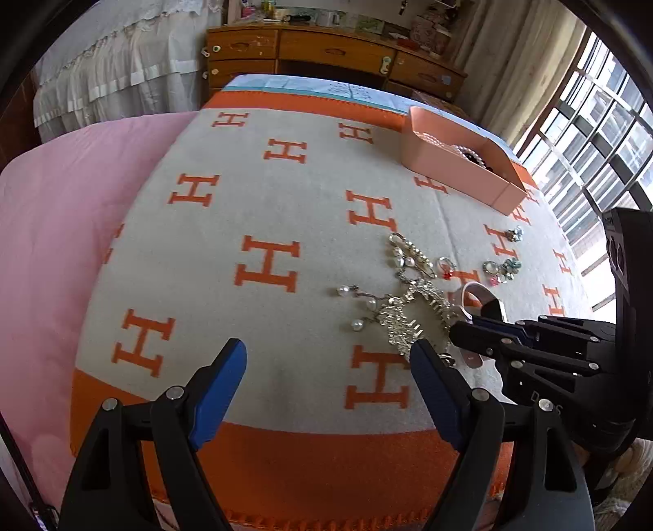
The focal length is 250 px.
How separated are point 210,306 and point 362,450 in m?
0.141

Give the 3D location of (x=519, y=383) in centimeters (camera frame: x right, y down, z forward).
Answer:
(9.6, 5.3, 8.8)

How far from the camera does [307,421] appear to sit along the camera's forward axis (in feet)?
0.451

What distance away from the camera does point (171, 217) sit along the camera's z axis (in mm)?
190

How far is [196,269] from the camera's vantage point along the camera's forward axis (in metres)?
0.173

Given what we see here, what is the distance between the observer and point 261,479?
114 millimetres

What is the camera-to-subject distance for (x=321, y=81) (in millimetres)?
396

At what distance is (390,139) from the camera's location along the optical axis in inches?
11.93

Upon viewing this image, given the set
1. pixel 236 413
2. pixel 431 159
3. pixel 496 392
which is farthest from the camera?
pixel 431 159

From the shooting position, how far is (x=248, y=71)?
0.813 metres

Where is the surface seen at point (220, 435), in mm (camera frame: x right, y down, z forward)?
(-65, 98, 124)

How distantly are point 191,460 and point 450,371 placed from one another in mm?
91

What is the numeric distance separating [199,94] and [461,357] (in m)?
1.486

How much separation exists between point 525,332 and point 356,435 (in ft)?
0.448

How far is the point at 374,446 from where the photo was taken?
13.4 cm

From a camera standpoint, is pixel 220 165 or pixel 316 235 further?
pixel 220 165

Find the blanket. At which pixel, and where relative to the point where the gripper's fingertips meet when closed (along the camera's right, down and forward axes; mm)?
(285, 204), offset (-34, -99, 84)

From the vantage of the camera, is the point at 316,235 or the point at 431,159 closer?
the point at 316,235
